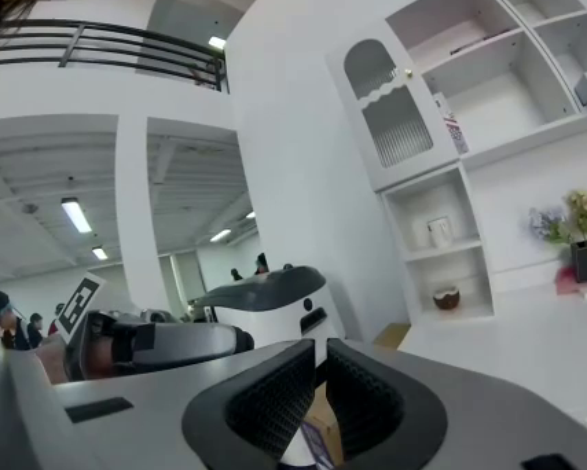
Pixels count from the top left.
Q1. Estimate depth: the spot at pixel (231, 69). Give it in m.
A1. 1.822 m

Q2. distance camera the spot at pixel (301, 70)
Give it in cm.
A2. 115.4 cm

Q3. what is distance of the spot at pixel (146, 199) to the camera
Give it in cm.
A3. 120.8 cm

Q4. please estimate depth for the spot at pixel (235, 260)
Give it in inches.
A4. 238.9 in

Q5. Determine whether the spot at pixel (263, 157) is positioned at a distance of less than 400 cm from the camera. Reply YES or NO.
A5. YES

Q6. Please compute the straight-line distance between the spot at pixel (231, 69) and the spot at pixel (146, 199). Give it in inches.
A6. 64.3 in

